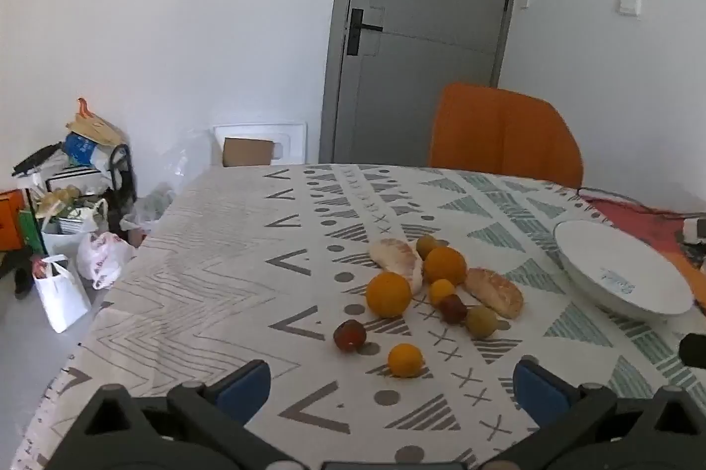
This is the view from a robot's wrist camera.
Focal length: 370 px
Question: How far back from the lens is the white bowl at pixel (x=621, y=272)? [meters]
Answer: 0.436 m

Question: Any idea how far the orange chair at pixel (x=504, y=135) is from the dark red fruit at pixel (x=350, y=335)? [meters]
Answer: 0.863 m

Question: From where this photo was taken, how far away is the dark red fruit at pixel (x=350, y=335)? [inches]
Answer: 10.7 in

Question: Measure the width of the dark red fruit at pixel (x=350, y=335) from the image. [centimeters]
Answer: 2.6 cm

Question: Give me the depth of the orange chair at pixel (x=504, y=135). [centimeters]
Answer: 93.9 cm

